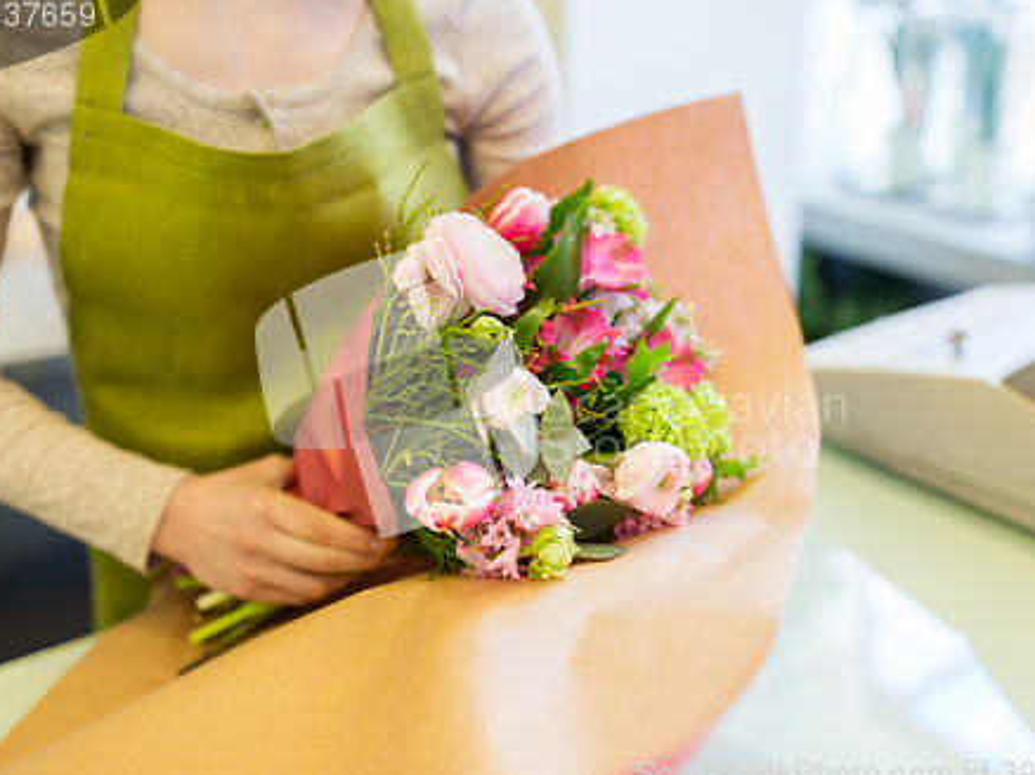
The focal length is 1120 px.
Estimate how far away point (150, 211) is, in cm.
91.1
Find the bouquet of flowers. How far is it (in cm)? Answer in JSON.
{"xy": [530, 393], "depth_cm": 67.3}
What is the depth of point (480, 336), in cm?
68.4
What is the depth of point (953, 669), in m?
0.824
